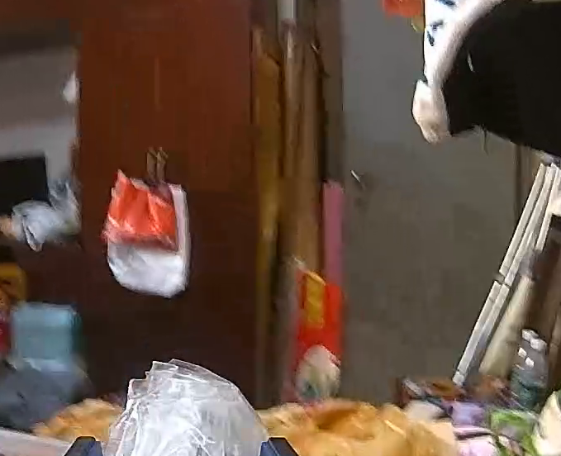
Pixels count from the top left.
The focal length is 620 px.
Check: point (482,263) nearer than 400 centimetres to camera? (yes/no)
yes
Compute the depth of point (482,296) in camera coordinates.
259 centimetres
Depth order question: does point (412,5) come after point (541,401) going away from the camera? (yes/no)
yes
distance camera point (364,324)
268 centimetres
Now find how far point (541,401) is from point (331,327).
127 centimetres
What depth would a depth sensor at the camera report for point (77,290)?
258 centimetres
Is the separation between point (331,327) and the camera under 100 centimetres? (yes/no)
no
